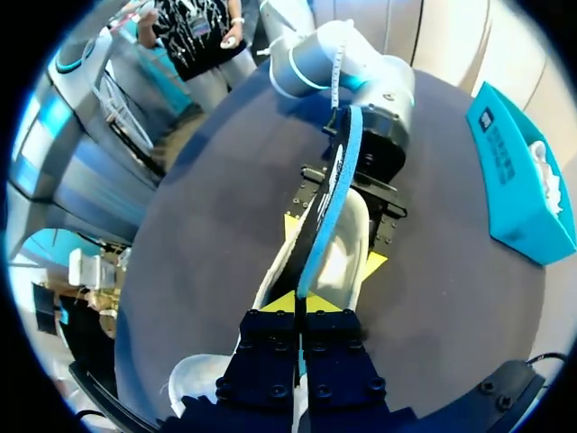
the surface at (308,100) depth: 34.9 centimeters
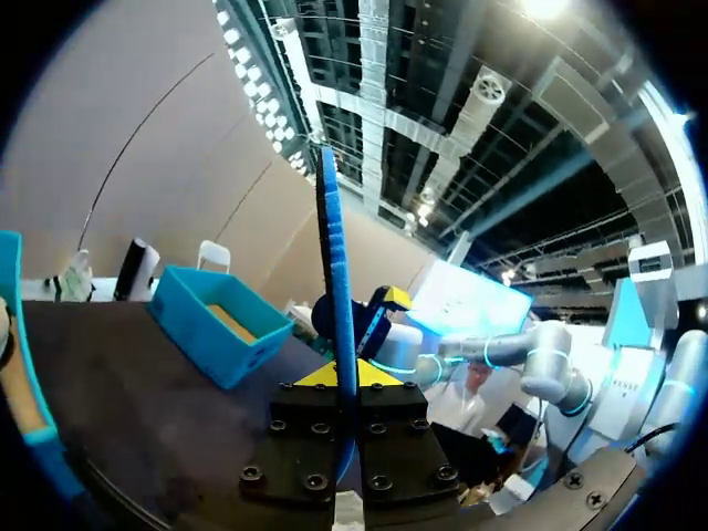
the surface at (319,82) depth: 389.6 centimeters
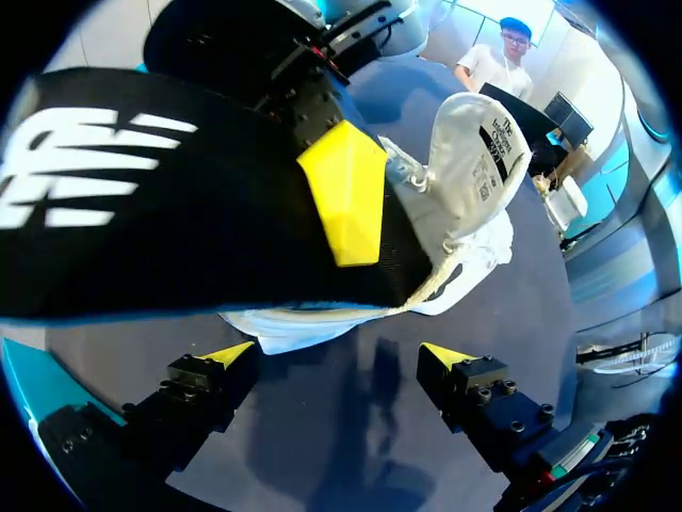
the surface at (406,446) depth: 15.0 centimeters
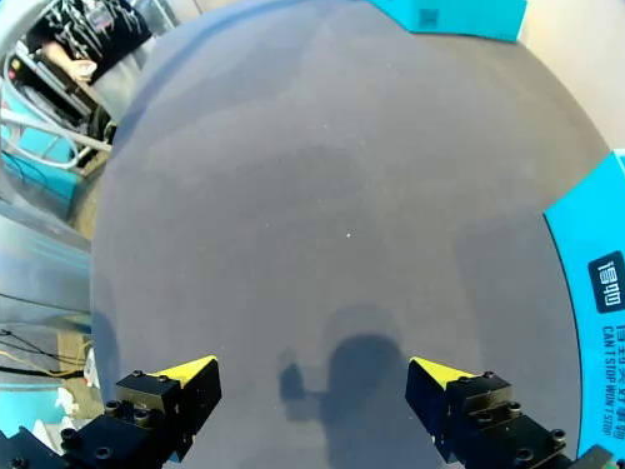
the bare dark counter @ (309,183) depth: 28.6 centimeters
